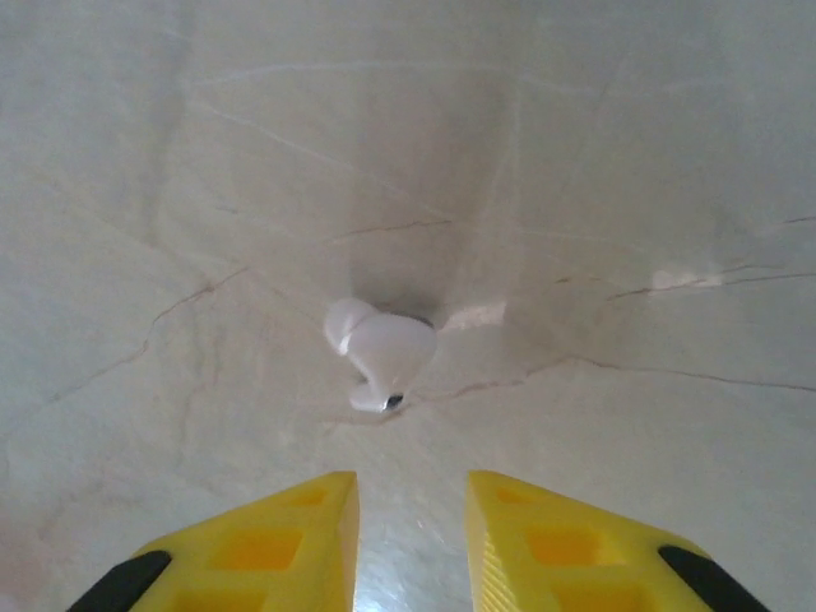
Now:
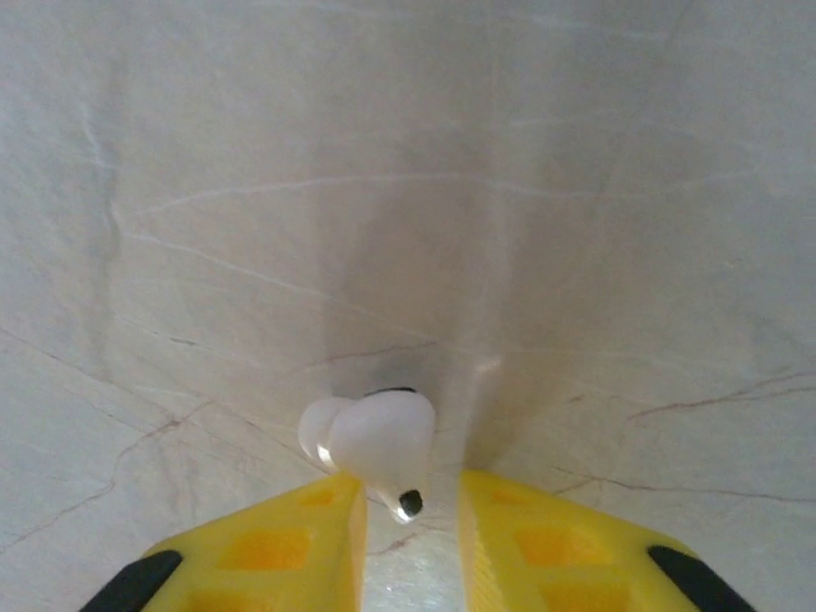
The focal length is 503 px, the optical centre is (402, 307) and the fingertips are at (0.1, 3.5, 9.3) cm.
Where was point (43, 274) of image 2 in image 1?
[107, 138]
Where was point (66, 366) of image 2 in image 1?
[117, 229]
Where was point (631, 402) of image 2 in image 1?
[610, 285]
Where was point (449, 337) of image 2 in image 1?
[462, 216]
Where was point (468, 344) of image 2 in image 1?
[478, 224]
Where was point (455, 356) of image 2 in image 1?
[466, 234]
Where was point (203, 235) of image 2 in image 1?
[258, 108]
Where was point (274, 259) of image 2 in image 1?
[319, 135]
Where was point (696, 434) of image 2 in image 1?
[660, 317]
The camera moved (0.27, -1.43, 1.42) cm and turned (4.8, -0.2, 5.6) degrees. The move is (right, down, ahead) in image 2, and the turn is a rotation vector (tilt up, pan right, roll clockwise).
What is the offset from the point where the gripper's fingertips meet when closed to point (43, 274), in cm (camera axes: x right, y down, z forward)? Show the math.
Match in image 1: (107, 138)
Lens distortion: small
Without the rotation = (107, 138) rotated by (-4.8, 0.2, -5.6) degrees = (103, 212)
Shift in y = 212 − 274 = -62 px
Pixels from centre = 212 − 307 = -95 px
Depth = (focal length × move down − pixels from centre × move ahead) / shift = (503 × (-1.43) − (-95) × 1.42) / (-62) = (-719.29 − (-134.9)) / (-62) = -584.39 / (-62) = 9.4 cm
Right of the camera = (x − centre x) × depth / focal length = (43 − 402) × 9.4 / 503 = -6.7 cm
Down from the camera = (y − centre y) × depth / focal length = (274 − 307) × 9.4 / 503 = -0.6 cm
From the fingertips = (right, down, depth) − fingertips = (-6.7, -0.6, 9.4) − (0.1, 3.5, 9.3) = (-6.8, -4.1, 0.1) cm
Between the fingers? no
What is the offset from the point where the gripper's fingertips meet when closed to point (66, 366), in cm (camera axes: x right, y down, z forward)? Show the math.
Match in image 1: (117, 229)
Lens distortion: small
Without the rotation = (117, 229) rotated by (-4.8, 0.2, -5.6) degrees = (117, 299)
Shift in y = 299 − 366 = -67 px
Pixels from centre = 299 − 307 = -8 px
Depth = (focal length × move down − pixels from centre × move ahead) / shift = (503 × (-1.43) − (-8) × 1.42) / (-67) = (-719.29 − (-11.36)) / (-67) = -707.93 / (-67) = 10.6 cm
Right of the camera = (x − centre x) × depth / focal length = (66 − 402) × 10.6 / 503 = -7.1 cm
Down from the camera = (y − centre y) × depth / focal length = (366 − 307) × 10.6 / 503 = 1.2 cm
From the fingertips = (right, down, depth) − fingertips = (-7.1, 1.2, 10.6) − (0.1, 3.5, 9.3) = (-7.2, -2.3, 1.3) cm
Between the fingers? no
